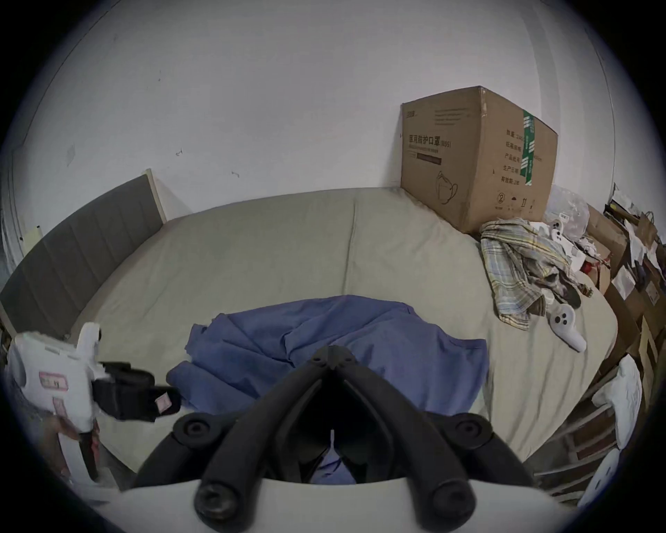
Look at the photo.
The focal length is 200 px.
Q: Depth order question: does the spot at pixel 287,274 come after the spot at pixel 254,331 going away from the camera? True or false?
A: true
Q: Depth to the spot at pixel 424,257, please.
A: approximately 0.457m
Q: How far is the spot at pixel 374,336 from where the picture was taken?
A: approximately 0.255m
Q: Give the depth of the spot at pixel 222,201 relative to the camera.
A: approximately 0.992m
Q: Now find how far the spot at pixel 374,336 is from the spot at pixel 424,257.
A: approximately 0.289m
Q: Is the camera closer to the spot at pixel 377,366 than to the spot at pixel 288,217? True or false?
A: true
